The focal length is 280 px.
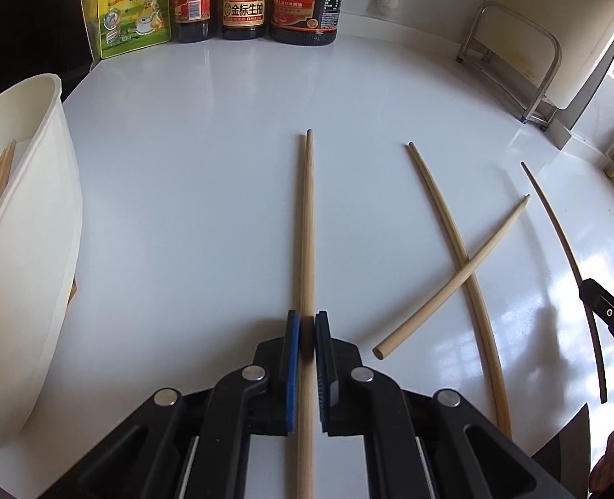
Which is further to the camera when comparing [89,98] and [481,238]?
[89,98]

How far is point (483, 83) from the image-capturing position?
0.376m

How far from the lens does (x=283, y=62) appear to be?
276 millimetres

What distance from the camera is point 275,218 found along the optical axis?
16.0 cm

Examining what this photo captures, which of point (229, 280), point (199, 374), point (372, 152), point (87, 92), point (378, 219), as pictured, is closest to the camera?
point (199, 374)

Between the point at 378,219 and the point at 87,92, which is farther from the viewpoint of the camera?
the point at 87,92

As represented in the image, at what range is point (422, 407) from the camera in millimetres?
67

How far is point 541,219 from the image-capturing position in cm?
20.2

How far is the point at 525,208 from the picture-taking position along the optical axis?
0.205 m

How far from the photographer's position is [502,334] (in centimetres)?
13.9

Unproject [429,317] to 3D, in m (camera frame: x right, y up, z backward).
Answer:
(0.063, -0.035, -0.133)

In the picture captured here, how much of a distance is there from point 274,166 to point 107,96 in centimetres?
23.6

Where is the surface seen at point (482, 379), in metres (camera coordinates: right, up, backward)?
(0.099, -0.074, -0.124)

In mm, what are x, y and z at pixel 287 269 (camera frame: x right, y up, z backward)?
(-10, -10, -145)

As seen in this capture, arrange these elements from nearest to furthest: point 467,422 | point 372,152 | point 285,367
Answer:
point 467,422, point 285,367, point 372,152

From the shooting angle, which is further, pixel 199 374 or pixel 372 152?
pixel 372 152

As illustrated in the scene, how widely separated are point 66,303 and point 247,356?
0.102 meters

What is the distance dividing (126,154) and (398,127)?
0.232 m

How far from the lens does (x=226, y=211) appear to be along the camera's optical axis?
15.9 cm

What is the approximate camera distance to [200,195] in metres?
0.162

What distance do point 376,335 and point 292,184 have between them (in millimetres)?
104

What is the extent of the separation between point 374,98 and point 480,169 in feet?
0.413

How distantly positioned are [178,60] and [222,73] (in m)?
0.085
